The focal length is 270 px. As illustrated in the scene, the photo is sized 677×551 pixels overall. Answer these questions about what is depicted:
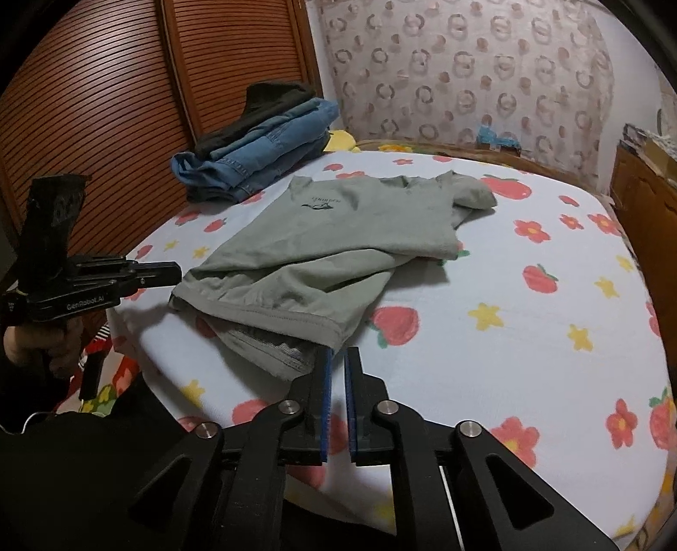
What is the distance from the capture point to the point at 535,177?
0.323 metres

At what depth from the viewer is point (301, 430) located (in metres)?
0.071

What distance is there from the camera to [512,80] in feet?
4.236

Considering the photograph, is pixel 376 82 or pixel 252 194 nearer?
pixel 252 194

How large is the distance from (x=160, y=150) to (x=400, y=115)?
1858 mm

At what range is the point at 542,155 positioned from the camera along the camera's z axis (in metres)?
1.484

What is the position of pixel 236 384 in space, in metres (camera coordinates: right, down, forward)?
(-0.063, 0.067, 0.157)

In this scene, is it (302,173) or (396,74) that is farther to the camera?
(396,74)

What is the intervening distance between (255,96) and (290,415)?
53.2cm

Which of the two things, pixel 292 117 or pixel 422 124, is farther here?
pixel 422 124

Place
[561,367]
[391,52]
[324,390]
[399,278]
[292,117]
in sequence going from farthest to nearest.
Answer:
[391,52] > [292,117] > [399,278] > [561,367] > [324,390]

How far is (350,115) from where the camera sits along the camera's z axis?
2.173 m

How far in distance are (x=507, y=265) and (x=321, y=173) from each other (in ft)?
1.048

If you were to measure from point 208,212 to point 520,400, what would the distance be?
0.437m

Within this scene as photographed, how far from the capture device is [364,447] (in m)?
0.065

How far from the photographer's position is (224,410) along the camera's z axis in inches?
5.65

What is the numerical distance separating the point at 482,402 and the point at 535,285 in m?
0.112

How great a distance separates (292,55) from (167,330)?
138.5cm

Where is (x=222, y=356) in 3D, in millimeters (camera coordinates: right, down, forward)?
(-80, 55, 176)

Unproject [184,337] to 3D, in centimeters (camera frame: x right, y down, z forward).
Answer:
(-12.2, 4.8, 19.5)

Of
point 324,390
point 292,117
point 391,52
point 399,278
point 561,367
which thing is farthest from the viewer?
point 391,52

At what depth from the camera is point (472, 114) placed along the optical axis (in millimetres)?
1633

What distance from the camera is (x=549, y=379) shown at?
0.393 feet
